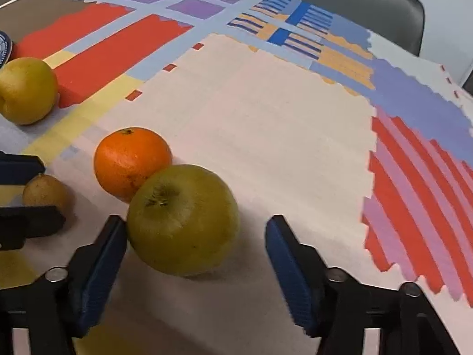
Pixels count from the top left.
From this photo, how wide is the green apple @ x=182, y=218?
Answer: 4.6 cm
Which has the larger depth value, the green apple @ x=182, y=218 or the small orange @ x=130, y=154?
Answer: The small orange
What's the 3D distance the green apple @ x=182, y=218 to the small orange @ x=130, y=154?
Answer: 4.6 cm
